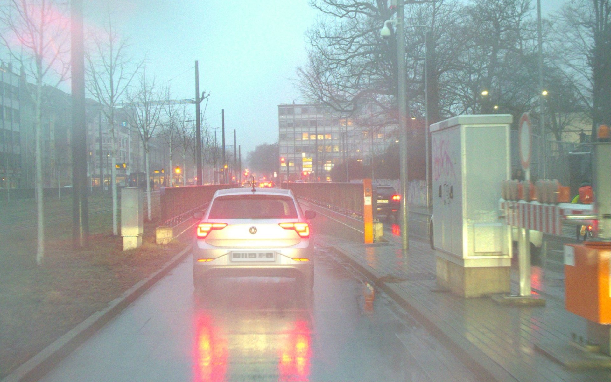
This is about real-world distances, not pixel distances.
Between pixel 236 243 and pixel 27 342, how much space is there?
200 inches

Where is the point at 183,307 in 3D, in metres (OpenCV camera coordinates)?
(-1.57, 1.56, 14.27)

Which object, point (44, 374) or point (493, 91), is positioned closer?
point (44, 374)

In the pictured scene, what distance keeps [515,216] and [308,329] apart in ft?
12.3

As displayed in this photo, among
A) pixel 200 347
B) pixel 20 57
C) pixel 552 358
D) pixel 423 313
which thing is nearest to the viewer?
pixel 552 358

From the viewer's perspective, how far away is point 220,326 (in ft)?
46.7

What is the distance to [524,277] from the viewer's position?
12.5 m

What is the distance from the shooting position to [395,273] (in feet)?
55.8

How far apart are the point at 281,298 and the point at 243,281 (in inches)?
21.5

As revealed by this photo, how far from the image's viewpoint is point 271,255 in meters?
14.3

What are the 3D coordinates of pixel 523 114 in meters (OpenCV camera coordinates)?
(2.55, -0.84, 12.65)

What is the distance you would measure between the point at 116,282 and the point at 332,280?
3.32 metres

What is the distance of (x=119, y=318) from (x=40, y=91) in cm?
837

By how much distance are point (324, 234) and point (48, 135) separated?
691 centimetres

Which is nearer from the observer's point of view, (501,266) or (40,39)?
(501,266)

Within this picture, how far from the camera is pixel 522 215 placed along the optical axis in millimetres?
11438

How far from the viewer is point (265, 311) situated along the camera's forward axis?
561 inches

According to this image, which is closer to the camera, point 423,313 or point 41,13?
point 423,313

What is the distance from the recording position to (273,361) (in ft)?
46.8

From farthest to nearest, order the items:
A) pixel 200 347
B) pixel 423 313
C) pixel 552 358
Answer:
pixel 200 347 > pixel 423 313 > pixel 552 358

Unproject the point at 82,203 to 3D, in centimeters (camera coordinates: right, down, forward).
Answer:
(-512, 39, 2535)

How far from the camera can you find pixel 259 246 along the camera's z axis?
14.4m

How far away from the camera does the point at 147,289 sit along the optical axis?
14328mm
